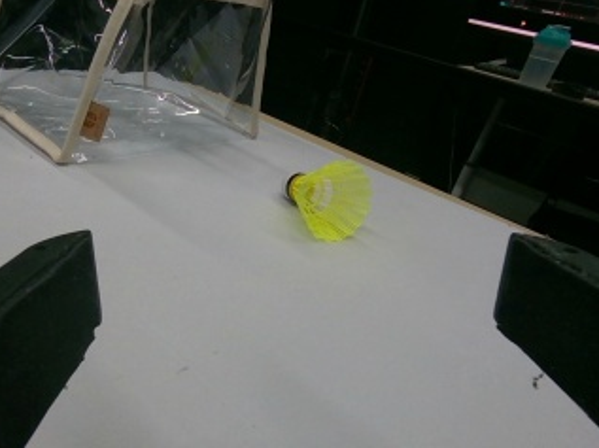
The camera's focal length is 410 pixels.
> To put the small brown tag where the yellow shuttlecock is, should it go right or left in the photo?
right
> the spot where the bag @ column 99, row 70 is: what camera-relative move (left/right, up/down, forward/back) gets the small brown tag @ column 97, row 116 there? Report lengths in cm. Roughly is fine. Positive means right and up and forward.
+0, +4, -1
> I need to know whether the yellow shuttlecock is too wide for fingers that open to 4 centimetres. Is it?
yes
> In image coordinates, must the bag @ column 99, row 70 move up or down to reach the yellow shuttlecock?
down
